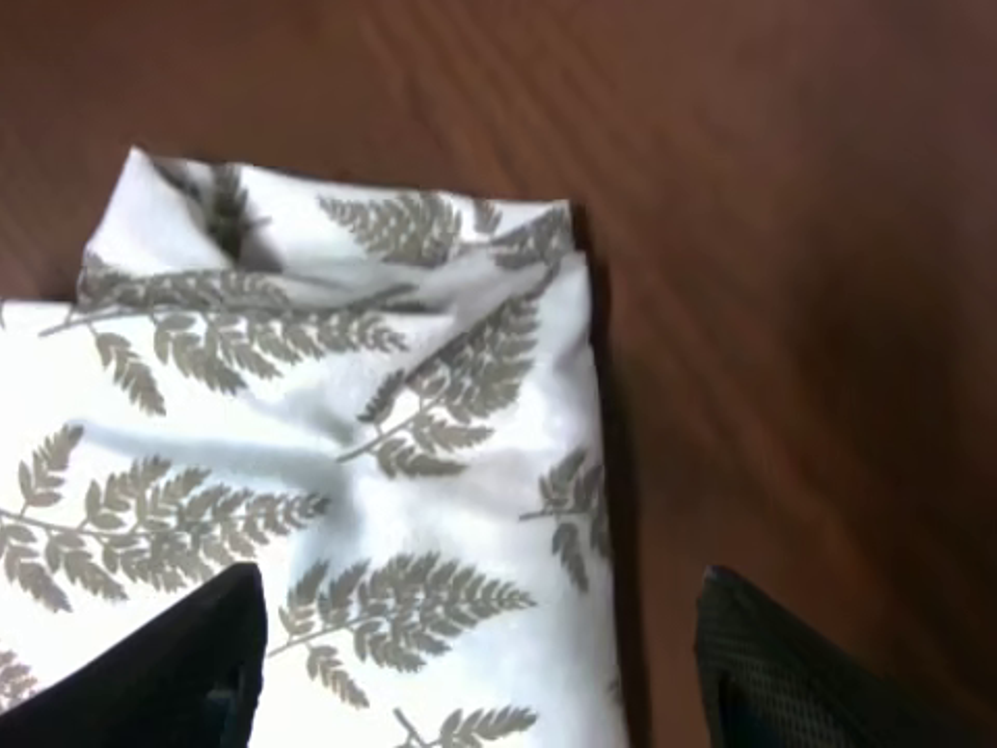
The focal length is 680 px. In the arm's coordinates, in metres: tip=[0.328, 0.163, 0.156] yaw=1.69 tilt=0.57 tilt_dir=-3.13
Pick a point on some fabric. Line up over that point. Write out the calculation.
Fabric: pixel (300, 404)
Spot straight below the gripper: (455, 536)
Offset right in the picture ≈ -0.046 m
Offset up in the picture ≈ 0.039 m
Picture right, in the arm's axes = (cos(yaw), sin(yaw)) = (cos(1.69), sin(1.69)) = (-0.119, 0.993)
Picture up, in the arm's axes = (-sin(yaw), cos(yaw)) = (-0.993, -0.119)
Move = offset right · picture right + offset up · picture up = -0.046 · (-0.119, 0.993) + 0.039 · (-0.993, -0.119) = (-0.033, -0.050) m
New position = tip + move = (0.328, 0.163) + (-0.033, -0.050) = (0.295, 0.113) m
Distance to move = √((-0.033)² + (-0.050)²) = 0.060 m
Lined up to begin with (within 0.02 m)? 0.060 ≥ 0.02, so no
